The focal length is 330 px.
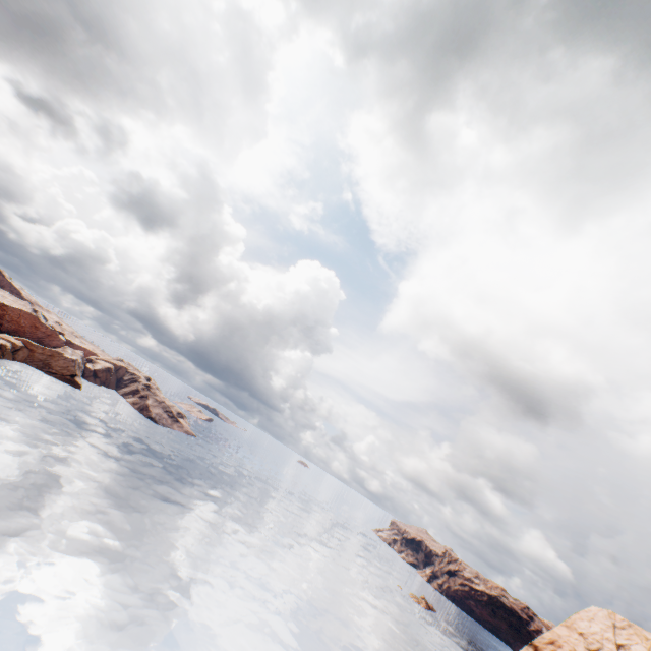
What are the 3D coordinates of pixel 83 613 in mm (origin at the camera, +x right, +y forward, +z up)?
(-22741, 30641, -27146)

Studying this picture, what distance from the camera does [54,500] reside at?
4384cm

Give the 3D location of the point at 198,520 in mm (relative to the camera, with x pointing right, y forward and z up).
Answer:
(-25192, 64750, -38749)

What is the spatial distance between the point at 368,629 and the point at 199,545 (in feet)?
124

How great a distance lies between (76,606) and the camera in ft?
101

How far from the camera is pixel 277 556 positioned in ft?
232

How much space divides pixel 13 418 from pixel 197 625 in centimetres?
5039

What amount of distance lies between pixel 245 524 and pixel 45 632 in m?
55.7

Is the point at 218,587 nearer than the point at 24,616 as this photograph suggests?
No

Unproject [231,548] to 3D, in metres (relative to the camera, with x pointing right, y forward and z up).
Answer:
(-17.73, 61.34, -42.08)

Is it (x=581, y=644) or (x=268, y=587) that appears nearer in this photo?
(x=268, y=587)

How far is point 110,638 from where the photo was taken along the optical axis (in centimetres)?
2986

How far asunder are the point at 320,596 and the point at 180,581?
34.3m

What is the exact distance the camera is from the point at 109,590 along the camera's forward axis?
35.0 meters

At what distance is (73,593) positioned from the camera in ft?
105

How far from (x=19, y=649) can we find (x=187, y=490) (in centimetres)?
5435

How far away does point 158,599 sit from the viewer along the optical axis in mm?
37938

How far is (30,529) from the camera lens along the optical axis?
36500mm

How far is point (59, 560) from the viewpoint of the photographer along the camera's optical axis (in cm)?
3475

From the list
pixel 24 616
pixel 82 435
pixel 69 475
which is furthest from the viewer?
pixel 82 435

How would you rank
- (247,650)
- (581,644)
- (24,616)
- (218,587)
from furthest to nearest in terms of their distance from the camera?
(581,644) → (218,587) → (247,650) → (24,616)

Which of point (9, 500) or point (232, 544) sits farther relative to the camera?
point (232, 544)

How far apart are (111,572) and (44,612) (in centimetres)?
980
